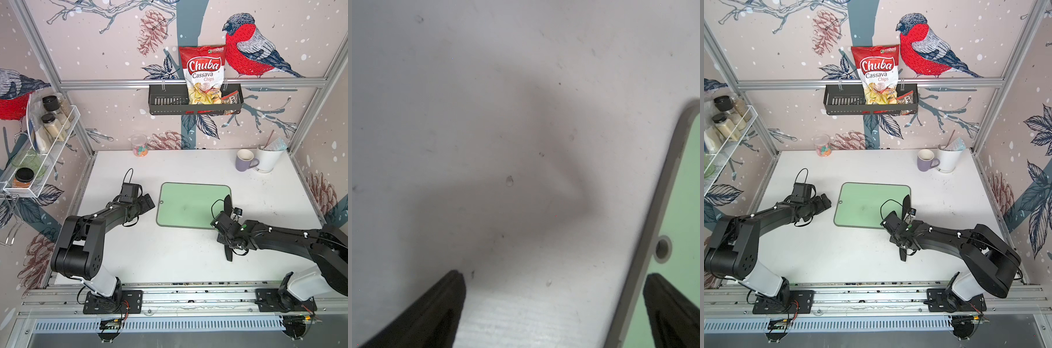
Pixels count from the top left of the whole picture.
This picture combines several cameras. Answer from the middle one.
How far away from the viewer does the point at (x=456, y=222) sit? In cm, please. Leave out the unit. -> 10.0
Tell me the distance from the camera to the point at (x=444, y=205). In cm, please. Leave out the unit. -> 9.9
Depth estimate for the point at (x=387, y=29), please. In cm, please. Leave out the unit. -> 9.5
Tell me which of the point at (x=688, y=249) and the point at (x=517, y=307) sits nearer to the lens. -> point at (x=517, y=307)
